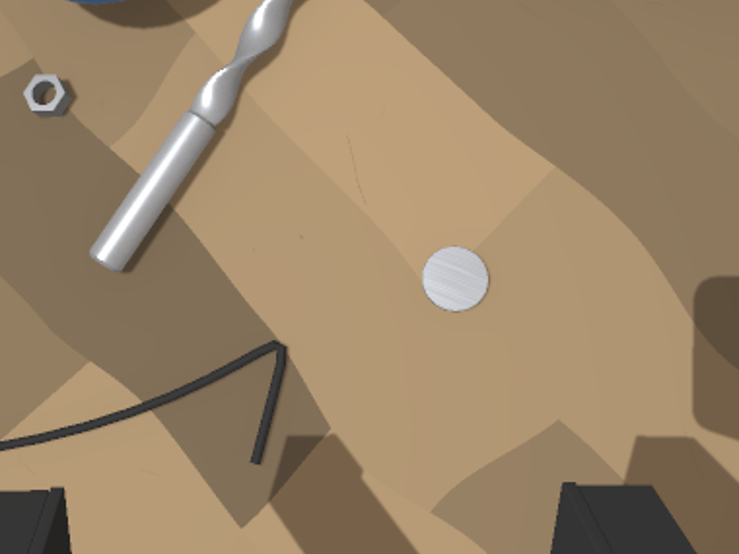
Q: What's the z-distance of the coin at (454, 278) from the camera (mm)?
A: 261mm
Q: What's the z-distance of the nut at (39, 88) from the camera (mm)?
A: 269mm
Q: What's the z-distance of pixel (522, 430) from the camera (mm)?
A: 257mm
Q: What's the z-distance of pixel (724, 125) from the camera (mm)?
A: 268mm
